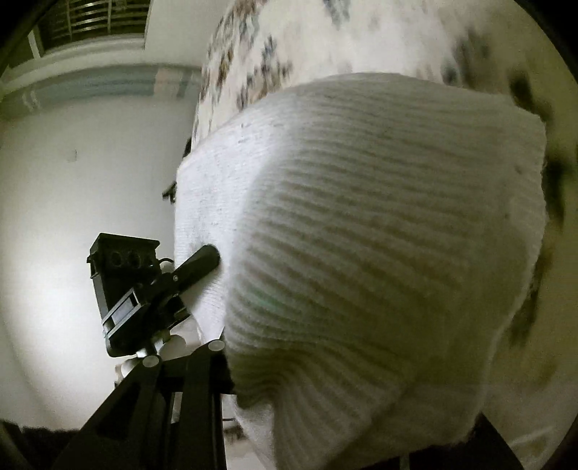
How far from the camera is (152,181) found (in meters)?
1.65

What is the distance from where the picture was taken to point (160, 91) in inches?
52.87

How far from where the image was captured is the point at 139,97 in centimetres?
133.6

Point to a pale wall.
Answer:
(72, 181)

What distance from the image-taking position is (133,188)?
61.44 inches

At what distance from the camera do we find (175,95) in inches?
58.30

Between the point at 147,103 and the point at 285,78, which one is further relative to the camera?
the point at 147,103

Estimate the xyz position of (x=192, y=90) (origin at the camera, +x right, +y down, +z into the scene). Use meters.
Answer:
(-0.796, -1.373, 1.483)

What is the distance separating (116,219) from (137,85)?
1.16 metres

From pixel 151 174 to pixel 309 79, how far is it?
1.97 meters

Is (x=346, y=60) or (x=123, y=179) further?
(x=123, y=179)

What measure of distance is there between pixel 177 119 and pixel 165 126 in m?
0.14

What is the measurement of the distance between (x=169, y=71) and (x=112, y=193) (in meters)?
1.11

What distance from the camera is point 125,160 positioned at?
4.839 feet

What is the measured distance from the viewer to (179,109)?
1.63 meters

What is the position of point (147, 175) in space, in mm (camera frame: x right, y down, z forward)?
(-1179, -622, 1609)

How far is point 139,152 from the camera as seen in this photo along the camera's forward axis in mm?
1531

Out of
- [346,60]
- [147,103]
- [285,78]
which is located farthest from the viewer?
[147,103]
